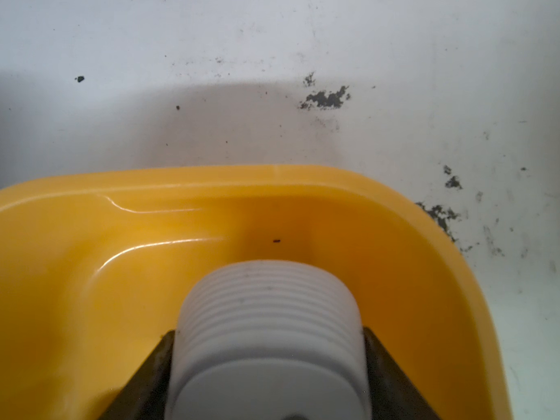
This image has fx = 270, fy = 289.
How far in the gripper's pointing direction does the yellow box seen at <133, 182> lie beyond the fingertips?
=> Around 7 millimetres forward.
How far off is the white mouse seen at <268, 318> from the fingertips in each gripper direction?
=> The white mouse seen at <268, 318> is 0 millimetres left, 30 millimetres up and 15 millimetres back.
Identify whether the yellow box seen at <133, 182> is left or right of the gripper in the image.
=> Should be left.
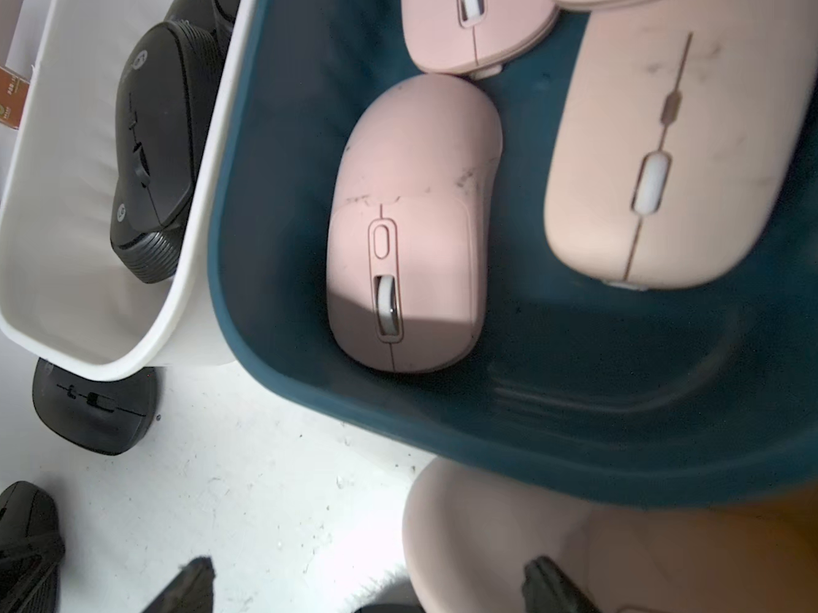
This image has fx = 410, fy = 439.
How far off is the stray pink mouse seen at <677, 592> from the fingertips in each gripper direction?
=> The stray pink mouse seen at <677, 592> is 69 millimetres right, 1 millimetre down and 2 millimetres back.
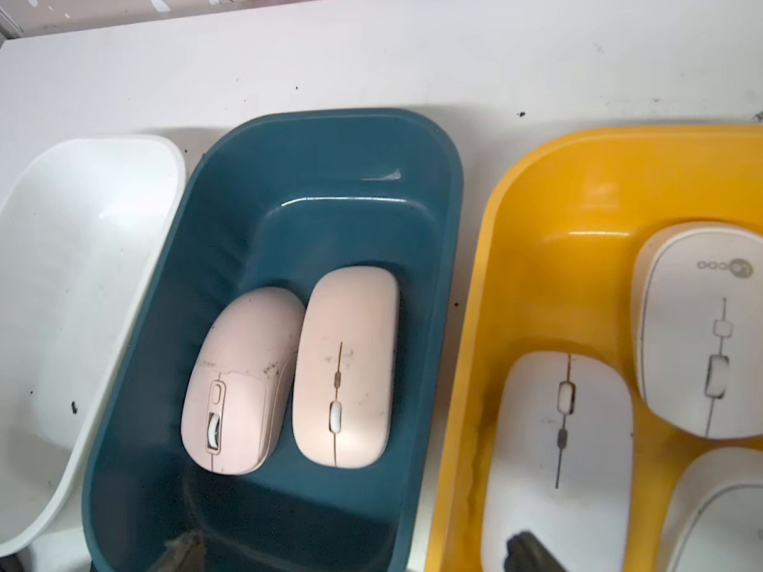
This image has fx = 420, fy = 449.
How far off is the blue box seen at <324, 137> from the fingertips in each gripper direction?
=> The blue box seen at <324, 137> is 21 millimetres left, 63 millimetres up and 210 millimetres forward.
